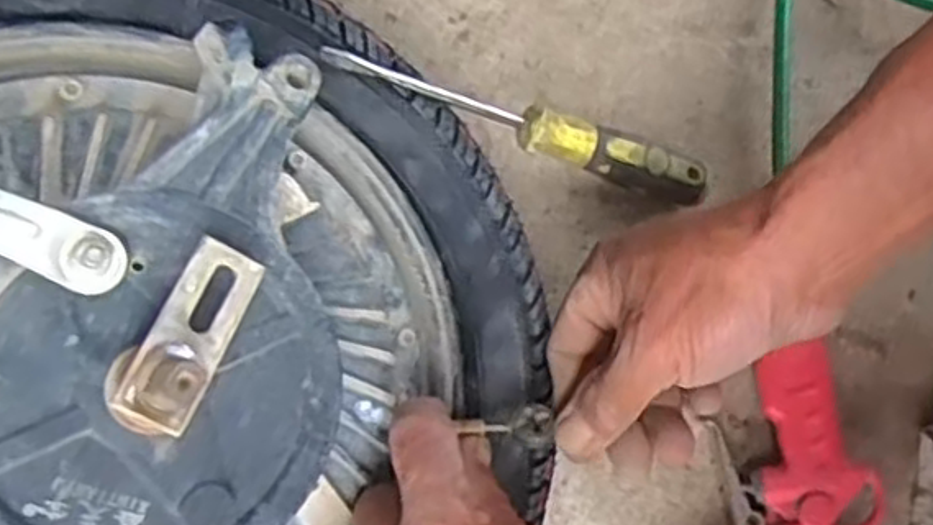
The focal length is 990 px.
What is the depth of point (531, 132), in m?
0.438
